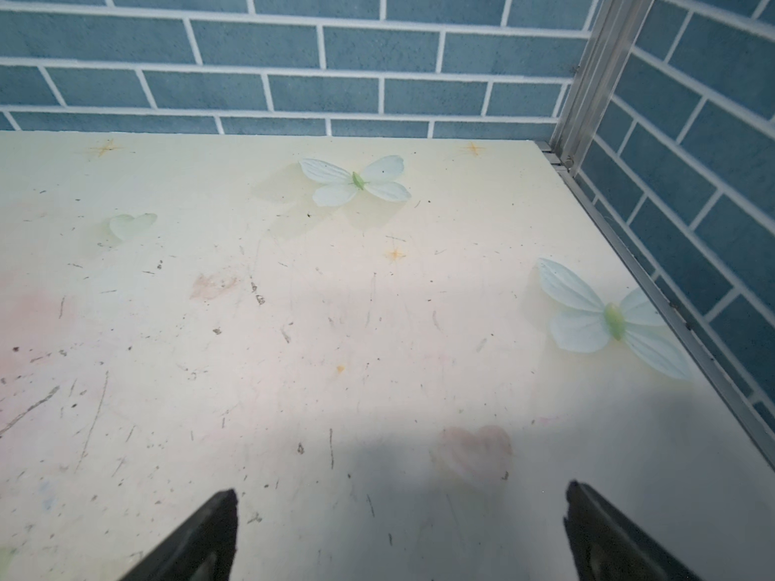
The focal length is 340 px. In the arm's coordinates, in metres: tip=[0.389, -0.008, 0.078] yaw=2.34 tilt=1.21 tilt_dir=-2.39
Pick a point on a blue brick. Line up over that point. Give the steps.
Blue brick: pixel (772, 175)
Where the gripper would land: (385, 549)
Gap right in the image ≈ 0.277 m
Gap up in the image ≈ 0.213 m
Image right, in the arm's axes = (cos(yaw), sin(yaw)) = (cos(2.34), sin(2.34)) = (-0.696, 0.718)
Image up, in the arm's axes = (-sin(yaw), cos(yaw)) = (-0.718, -0.696)
Move = gap right · image right + gap up · image up = 0.277 · (-0.696, 0.718) + 0.213 · (-0.718, -0.696) = (-0.346, 0.051) m
New position = tip + move = (0.389, -0.008) + (-0.346, 0.051) = (0.043, 0.043) m
Length of the move = √((-0.346)² + 0.051²) = 0.350 m
Lined up before moving (within 0.02 m)? 0.350 ≥ 0.02, so no
